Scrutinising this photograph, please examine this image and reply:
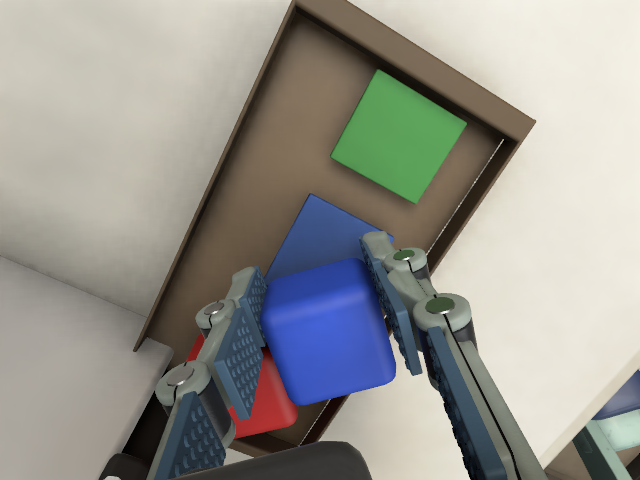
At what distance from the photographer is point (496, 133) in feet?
0.62

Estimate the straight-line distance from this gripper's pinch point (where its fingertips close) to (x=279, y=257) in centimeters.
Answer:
4.0

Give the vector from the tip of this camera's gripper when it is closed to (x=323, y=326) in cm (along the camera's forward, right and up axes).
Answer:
(-1.6, 0.3, -1.1)

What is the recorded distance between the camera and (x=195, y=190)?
21.8 centimetres

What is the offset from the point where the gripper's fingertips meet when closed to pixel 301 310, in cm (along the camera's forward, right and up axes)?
(-1.6, -0.6, -0.5)

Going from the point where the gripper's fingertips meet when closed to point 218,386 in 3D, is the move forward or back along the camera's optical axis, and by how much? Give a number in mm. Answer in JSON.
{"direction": "back", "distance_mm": 42}

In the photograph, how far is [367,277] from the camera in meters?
0.16

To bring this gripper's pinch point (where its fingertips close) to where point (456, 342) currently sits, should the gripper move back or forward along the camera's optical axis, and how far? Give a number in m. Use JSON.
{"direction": "back", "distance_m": 0.074}

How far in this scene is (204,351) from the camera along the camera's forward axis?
130 mm

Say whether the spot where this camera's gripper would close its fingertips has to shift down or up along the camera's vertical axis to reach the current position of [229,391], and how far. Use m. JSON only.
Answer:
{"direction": "down", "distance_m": 0.025}

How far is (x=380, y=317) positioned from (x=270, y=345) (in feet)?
0.15

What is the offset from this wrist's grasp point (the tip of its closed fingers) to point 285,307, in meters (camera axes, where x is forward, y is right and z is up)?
(-0.015, -0.012, -0.004)

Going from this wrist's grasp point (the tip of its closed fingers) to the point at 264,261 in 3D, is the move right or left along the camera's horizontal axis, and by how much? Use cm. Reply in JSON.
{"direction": "left", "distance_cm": 2.8}

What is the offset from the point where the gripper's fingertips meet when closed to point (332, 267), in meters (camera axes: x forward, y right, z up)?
(0.007, 0.007, 0.010)

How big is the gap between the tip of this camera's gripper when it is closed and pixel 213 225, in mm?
71

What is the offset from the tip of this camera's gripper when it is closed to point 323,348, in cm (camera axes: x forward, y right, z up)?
(-1.2, 0.3, -2.1)

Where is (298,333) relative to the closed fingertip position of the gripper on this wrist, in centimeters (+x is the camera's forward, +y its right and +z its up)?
(-1.5, -0.7, -1.4)

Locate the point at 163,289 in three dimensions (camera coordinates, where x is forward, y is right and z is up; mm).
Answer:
(199, -80, -25)

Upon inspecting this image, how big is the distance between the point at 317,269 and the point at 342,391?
0.177 feet

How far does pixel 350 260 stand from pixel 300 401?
0.07 metres
